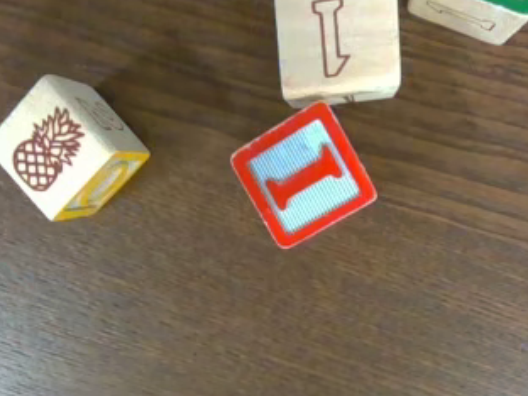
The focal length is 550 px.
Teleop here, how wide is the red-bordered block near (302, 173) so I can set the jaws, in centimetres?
3.0 cm
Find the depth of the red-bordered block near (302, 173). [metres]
0.145 m
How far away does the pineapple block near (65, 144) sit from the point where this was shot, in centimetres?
15.7 cm
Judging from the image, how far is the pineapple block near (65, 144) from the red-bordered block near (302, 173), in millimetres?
68 mm
